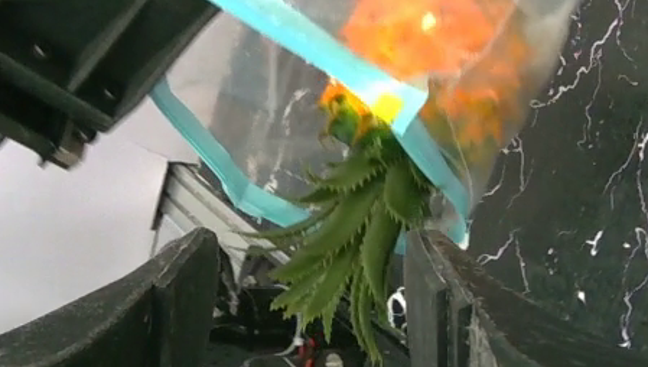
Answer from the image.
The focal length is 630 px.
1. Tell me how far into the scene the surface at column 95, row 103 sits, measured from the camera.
Estimated at 24.6 cm.
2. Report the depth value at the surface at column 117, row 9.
Somewhere near 22.8 cm.
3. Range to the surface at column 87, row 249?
It's 79.6 cm away.
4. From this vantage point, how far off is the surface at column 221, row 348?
Roughly 50.4 cm.
